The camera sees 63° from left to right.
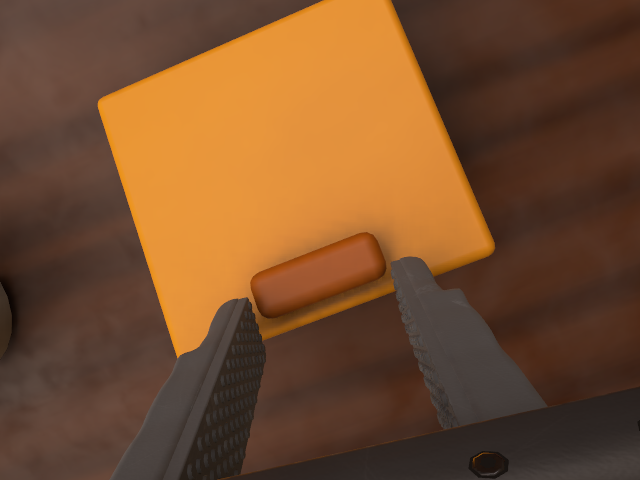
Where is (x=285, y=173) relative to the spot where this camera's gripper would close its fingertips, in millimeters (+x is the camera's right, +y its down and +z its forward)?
(-16, -51, 19)

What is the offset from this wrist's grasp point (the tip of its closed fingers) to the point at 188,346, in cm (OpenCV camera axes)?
(-5.3, 1.7, 1.7)

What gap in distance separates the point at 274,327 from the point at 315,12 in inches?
4.96

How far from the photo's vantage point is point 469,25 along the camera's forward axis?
0.271 metres

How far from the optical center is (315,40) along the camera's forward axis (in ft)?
0.678

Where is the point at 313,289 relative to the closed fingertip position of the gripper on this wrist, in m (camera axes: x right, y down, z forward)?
(-0.005, -0.007, -0.001)

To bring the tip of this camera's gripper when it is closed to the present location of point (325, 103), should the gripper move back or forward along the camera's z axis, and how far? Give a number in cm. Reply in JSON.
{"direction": "forward", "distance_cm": 1.9}

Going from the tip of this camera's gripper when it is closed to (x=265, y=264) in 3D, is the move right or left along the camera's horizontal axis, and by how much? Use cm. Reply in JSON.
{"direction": "left", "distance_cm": 2.3}

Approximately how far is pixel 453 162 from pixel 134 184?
0.127 m

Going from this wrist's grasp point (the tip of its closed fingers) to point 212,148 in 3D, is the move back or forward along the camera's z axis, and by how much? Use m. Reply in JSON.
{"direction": "forward", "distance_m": 0.024}

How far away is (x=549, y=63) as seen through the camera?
0.277 metres

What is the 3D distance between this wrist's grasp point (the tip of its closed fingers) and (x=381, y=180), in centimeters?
5.3

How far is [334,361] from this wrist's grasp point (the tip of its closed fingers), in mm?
150

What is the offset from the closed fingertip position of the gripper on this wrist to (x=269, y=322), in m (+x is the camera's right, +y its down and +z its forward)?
(-0.022, 0.007, 0.013)

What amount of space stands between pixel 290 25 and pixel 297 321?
0.118 meters

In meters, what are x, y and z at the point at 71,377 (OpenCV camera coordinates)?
(-0.157, 0.087, 0.327)

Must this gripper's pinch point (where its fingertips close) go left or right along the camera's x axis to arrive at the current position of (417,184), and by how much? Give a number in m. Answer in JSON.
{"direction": "right", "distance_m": 0.034}

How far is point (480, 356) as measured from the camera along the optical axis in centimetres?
10.6

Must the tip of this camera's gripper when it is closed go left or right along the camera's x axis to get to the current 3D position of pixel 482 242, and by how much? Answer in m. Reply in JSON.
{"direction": "right", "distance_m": 0.057}

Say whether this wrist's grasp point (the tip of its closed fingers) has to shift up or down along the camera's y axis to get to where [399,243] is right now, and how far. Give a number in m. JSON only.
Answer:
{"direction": "up", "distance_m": 0.023}
